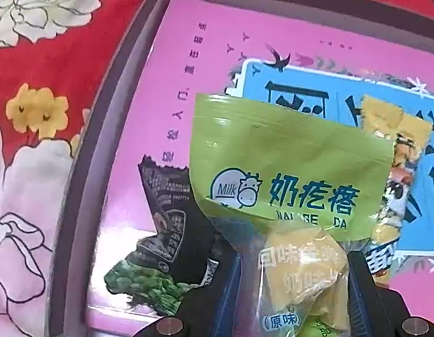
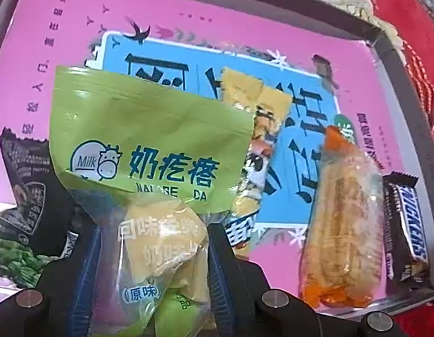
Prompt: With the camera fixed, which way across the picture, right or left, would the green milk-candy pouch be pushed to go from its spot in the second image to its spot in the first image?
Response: right

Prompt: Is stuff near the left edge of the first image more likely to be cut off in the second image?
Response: yes

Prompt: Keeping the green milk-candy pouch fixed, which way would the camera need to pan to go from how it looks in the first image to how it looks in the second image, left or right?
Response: right

